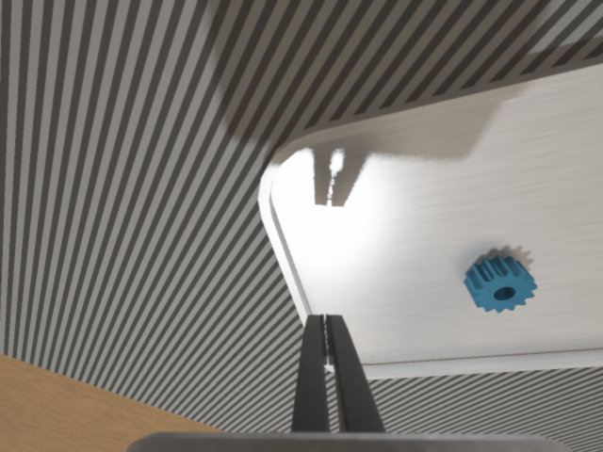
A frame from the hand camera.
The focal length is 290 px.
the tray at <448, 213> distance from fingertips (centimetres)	9.2
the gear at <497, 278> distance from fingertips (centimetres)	10.7
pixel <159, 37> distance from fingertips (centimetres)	14.8
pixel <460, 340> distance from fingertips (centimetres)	14.8
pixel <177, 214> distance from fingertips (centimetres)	11.2
